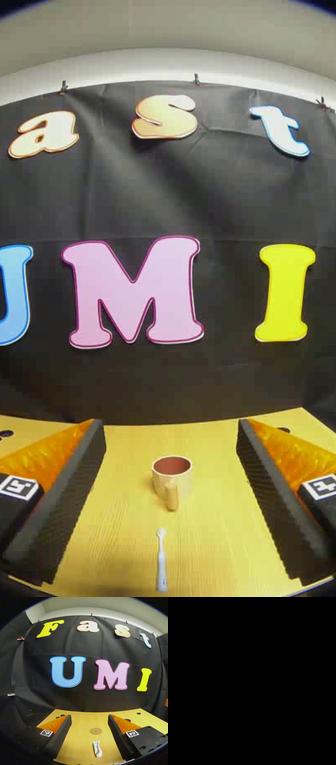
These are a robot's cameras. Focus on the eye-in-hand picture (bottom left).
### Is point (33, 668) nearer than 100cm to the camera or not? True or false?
True

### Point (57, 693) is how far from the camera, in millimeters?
699

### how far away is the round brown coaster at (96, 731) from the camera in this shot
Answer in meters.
0.424

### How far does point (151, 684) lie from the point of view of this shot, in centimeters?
64.0

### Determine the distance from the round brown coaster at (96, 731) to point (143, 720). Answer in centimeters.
50.5

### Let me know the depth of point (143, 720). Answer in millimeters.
459

